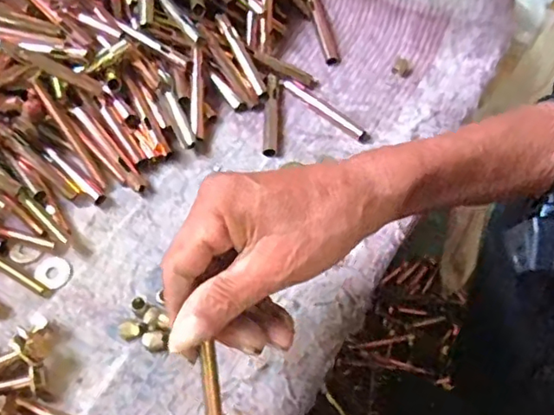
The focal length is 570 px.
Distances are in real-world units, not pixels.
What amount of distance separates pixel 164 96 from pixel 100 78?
0.179 feet

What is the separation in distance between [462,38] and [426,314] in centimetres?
53.7

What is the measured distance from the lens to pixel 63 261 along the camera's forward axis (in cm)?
41.4

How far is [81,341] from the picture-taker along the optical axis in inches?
15.07

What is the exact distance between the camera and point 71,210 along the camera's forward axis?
0.433m

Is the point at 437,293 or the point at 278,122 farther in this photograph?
the point at 437,293

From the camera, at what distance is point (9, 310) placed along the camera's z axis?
0.394 metres

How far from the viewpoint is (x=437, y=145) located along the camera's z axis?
308mm

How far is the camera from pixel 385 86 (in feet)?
1.676

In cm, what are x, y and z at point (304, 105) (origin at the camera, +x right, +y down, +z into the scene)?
(2.4, -8.9, 49.8)

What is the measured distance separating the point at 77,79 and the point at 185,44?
0.325ft

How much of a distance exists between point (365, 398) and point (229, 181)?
552mm

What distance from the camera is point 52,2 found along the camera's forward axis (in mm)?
453

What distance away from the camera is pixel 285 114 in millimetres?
494

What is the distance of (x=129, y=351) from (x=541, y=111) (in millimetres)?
293

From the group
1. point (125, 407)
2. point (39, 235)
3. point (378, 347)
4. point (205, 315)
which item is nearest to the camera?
point (205, 315)

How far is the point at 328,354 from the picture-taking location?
0.378m

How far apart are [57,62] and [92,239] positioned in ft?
0.484

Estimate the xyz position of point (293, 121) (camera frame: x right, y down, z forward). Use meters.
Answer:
(0.014, -0.074, 0.492)

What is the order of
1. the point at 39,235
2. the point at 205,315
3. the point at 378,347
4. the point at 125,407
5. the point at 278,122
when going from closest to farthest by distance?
the point at 205,315 < the point at 125,407 < the point at 39,235 < the point at 278,122 < the point at 378,347

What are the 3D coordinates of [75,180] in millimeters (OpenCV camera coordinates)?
(-158, -21, 442)

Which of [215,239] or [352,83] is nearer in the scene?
[215,239]
